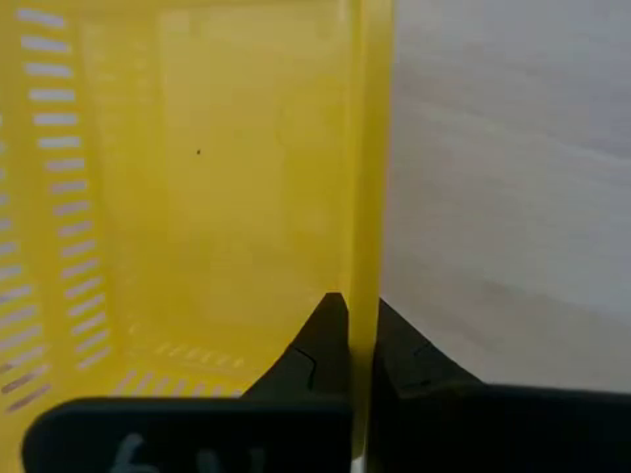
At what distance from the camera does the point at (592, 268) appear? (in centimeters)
18.7 cm.
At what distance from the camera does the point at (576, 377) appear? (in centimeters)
19.9 cm.
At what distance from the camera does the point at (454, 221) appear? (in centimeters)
19.0 cm.
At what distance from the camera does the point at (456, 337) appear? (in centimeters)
20.1 cm.
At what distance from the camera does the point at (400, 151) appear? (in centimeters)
18.8 cm.
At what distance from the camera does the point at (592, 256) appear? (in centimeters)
18.6 cm.
